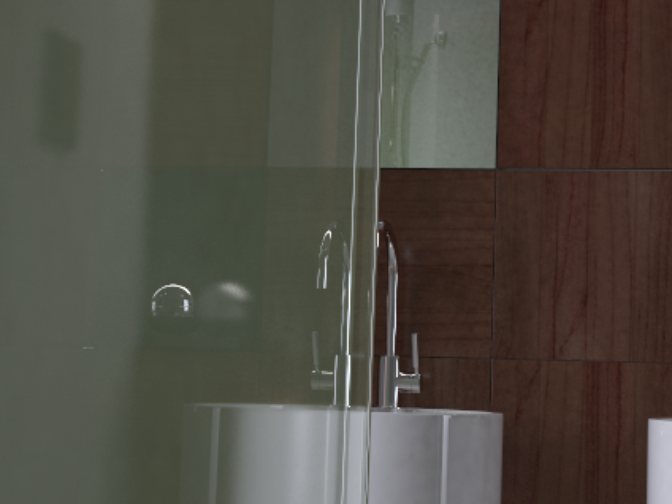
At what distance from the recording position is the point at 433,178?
2374mm

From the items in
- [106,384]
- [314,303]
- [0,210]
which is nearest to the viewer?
[0,210]

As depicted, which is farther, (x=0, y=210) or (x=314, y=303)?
(x=314, y=303)

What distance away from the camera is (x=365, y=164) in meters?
0.83

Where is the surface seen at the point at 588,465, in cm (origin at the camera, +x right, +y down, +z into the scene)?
(41, 35, 227)

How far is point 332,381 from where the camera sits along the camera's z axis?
76 cm

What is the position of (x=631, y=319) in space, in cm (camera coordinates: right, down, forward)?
(48, 11, 227)

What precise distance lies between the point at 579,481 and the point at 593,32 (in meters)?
0.75

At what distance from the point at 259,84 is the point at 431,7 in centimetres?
182

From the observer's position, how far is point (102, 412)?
458 mm

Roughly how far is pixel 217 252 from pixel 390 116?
185 centimetres

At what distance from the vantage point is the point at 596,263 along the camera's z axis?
7.53 feet

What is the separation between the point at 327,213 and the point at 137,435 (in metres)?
0.27

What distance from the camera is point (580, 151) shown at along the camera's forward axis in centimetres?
232

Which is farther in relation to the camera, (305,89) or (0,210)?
(305,89)

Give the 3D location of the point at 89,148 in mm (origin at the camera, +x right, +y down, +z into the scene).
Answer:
(-76, -32, 445)

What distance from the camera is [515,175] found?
2.34 meters

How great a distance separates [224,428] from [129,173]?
0.47 feet

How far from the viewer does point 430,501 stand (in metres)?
1.95

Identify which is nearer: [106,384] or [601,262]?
[106,384]

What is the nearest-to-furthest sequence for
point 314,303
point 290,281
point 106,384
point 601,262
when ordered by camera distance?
point 106,384 < point 290,281 < point 314,303 < point 601,262

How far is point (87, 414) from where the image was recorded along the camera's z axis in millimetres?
448

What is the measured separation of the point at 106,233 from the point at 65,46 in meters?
0.06
